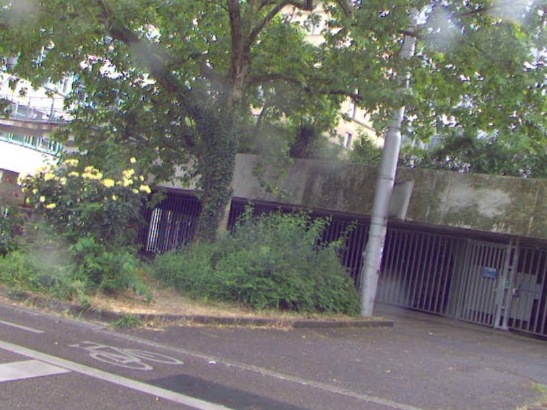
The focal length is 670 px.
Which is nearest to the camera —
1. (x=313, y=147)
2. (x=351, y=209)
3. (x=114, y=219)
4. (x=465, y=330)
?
(x=114, y=219)

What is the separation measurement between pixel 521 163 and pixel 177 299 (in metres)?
11.4

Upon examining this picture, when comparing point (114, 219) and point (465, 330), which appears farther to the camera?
point (465, 330)

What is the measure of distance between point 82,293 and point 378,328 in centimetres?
714

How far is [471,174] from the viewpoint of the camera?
63.6 ft

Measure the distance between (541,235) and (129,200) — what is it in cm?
1158

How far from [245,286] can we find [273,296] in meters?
0.56

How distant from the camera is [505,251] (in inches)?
765

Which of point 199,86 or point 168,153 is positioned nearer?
point 168,153

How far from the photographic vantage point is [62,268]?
34.6ft

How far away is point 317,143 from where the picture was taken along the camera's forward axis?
75.9ft

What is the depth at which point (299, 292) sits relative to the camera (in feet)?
43.4

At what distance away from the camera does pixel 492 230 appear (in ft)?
61.0

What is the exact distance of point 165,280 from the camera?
13834 mm

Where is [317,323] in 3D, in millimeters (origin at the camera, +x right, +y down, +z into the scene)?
(825, 2215, 12969)

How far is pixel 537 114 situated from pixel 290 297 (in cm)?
528

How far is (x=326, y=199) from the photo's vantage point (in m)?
21.7

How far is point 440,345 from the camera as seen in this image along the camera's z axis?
1350 centimetres

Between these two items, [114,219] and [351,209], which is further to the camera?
[351,209]

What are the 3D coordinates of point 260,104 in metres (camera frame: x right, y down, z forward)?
(-0.50, -3.38, 23.65)

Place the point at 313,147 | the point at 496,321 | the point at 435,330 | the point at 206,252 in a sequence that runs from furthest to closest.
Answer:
the point at 313,147 → the point at 496,321 → the point at 435,330 → the point at 206,252

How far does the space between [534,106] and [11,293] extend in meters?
8.86

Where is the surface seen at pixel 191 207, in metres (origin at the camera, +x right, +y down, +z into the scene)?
(-3.44, 0.10, 27.46)
